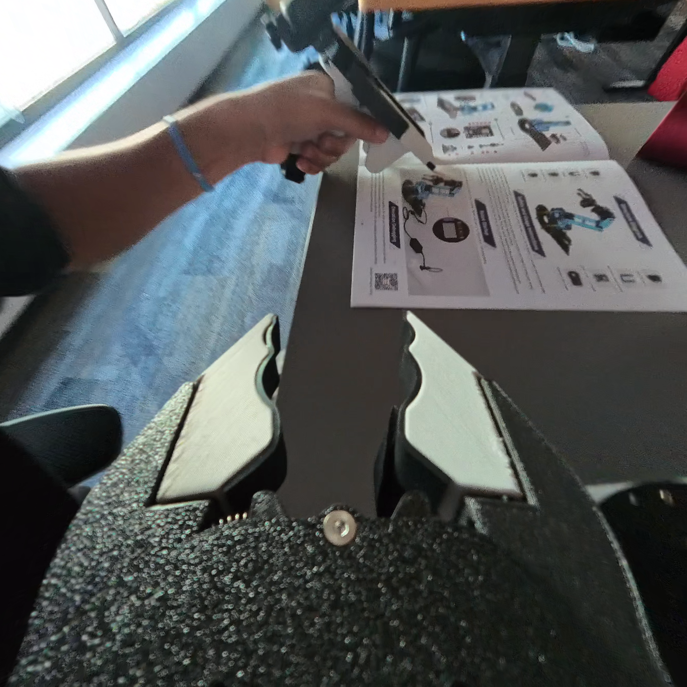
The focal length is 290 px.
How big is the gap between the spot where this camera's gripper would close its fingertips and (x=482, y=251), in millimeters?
191

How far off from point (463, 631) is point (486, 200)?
1.159ft

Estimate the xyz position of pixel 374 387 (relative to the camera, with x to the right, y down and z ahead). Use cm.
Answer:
(2.2, 3.2, 20.9)

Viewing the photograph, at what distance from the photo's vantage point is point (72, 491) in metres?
0.293

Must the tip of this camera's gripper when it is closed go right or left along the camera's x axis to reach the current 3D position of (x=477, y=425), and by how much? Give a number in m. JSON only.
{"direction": "right", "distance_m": 0.036}

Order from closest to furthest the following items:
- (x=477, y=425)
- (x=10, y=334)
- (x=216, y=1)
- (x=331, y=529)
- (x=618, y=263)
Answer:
(x=331, y=529)
(x=477, y=425)
(x=618, y=263)
(x=10, y=334)
(x=216, y=1)

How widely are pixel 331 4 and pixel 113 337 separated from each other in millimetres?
1264

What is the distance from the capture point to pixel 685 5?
252.8cm

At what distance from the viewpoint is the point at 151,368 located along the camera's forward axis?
1.030 meters

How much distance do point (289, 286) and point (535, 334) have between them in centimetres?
106.3

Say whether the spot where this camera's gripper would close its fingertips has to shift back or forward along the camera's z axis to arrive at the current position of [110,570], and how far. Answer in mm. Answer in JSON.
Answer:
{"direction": "back", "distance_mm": 103}

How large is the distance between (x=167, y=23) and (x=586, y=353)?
3313 mm

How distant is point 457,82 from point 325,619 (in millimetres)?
1506

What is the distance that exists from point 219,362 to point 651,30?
13.188ft

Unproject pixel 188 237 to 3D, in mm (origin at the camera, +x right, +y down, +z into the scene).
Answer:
(-744, -507, 1382)

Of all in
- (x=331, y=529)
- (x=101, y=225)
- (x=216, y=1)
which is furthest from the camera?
(x=216, y=1)

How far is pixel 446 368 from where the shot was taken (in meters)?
0.096

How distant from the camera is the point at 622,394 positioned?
0.645 feet

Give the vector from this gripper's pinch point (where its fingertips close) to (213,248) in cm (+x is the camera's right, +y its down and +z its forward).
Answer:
(-59.9, -42.3, 118.1)

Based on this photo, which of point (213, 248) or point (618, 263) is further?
point (213, 248)

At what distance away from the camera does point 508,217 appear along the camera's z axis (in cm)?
29.0

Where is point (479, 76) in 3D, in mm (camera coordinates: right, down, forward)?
(505, -989, 1069)

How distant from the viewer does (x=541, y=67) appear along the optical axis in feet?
6.940

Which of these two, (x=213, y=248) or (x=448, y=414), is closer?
(x=448, y=414)

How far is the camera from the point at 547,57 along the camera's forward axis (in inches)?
86.93

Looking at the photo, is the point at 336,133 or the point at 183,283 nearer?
the point at 336,133

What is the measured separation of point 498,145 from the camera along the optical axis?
1.175 feet
